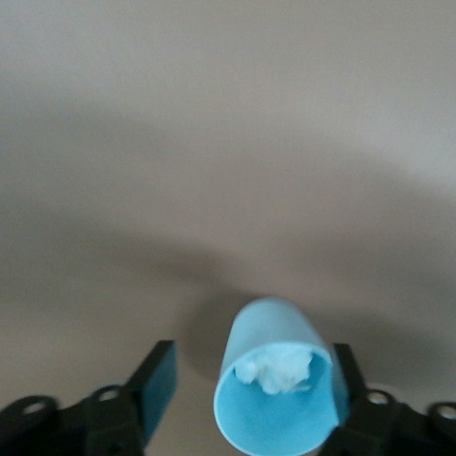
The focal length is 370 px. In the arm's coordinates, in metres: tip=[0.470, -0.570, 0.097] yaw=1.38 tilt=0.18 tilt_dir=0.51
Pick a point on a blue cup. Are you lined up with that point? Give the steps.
Blue cup: pixel (269, 328)
Spot straight below the gripper: (245, 286)
Offset right in the image ≈ 0.013 m
Offset up in the image ≈ -0.007 m
Image right, in the arm's axes = (cos(yaw), sin(yaw)) = (cos(1.38), sin(1.38)) = (0.190, 0.982)
Image up, in the arm's axes = (-sin(yaw), cos(yaw)) = (-0.982, 0.190)
Move = offset right × image right + offset up × image up = 0.013 × (0.190, 0.982) + (-0.007) × (-0.982, 0.190) = (0.009, 0.011) m
Goal = tip + move = (0.470, -0.570) + (0.009, 0.011) = (0.479, -0.559) m
Length of the move = √(0.009² + 0.011²) = 0.014 m
Lined up (within 0.02 m)? 0.014 < 0.02, so yes
